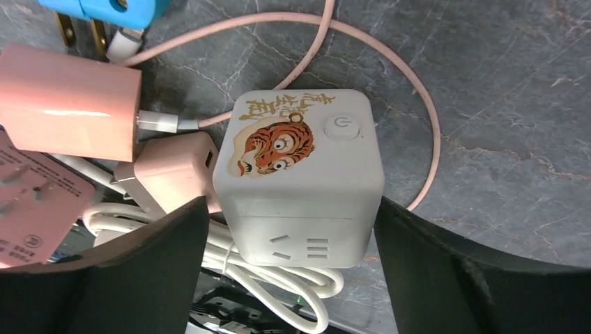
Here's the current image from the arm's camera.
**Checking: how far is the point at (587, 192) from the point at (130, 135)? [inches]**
9.4

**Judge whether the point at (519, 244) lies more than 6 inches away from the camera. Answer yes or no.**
yes

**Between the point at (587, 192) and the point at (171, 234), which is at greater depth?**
point at (587, 192)

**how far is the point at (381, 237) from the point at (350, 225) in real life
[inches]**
1.4

